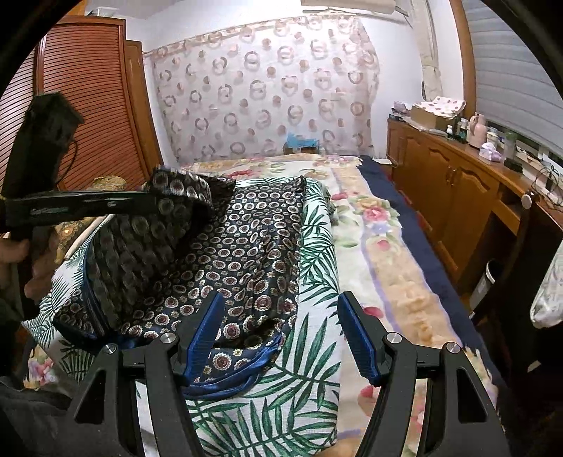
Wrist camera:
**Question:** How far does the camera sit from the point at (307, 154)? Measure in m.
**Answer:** The point at (307, 154) sits about 1.5 m away.

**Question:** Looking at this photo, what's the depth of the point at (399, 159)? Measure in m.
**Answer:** It's about 1.8 m away.

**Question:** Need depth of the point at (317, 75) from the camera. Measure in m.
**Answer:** About 1.6 m from the camera.

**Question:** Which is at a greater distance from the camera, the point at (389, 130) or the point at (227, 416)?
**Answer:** The point at (389, 130), it's more distant.

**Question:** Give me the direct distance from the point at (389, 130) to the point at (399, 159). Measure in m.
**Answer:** Just about 0.4 m.

